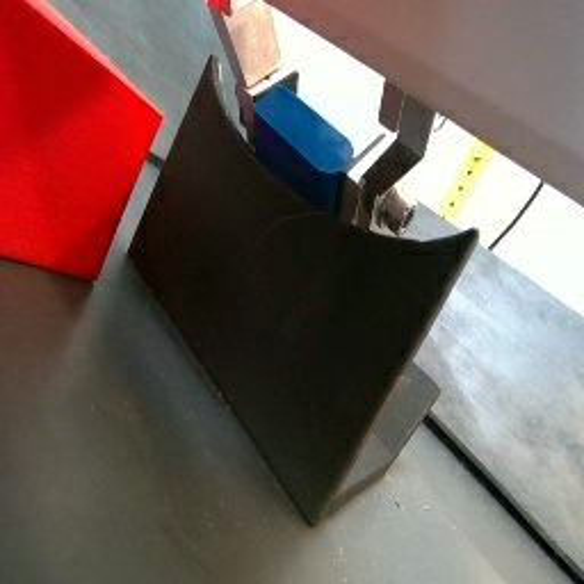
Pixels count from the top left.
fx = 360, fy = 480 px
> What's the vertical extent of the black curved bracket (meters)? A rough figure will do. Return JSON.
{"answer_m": 0.07}
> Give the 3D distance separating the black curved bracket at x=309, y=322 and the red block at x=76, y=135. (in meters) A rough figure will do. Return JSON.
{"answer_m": 0.08}
